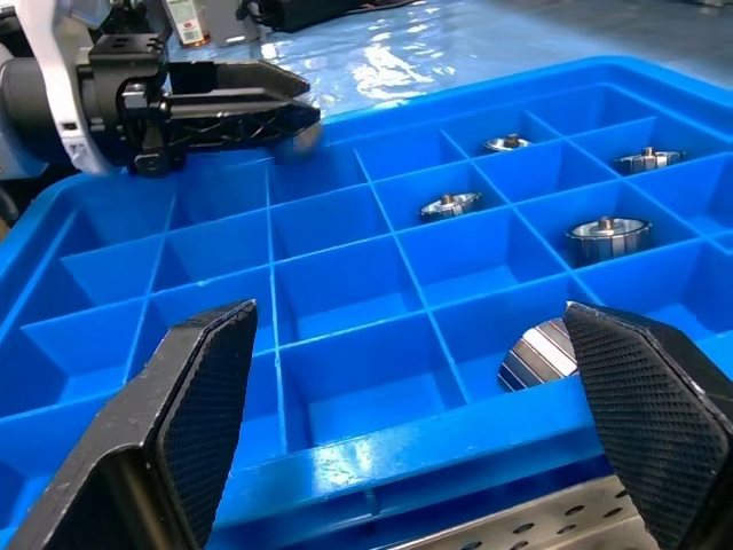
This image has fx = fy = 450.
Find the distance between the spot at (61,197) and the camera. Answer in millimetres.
That's 244 mm.

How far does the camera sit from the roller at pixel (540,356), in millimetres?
Roughly 151 mm.

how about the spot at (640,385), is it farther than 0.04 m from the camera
yes

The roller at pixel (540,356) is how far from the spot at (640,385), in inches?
About 3.0 in, straight-line.

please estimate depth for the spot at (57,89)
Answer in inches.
I'd say 7.7 in.

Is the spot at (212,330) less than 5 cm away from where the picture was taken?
no

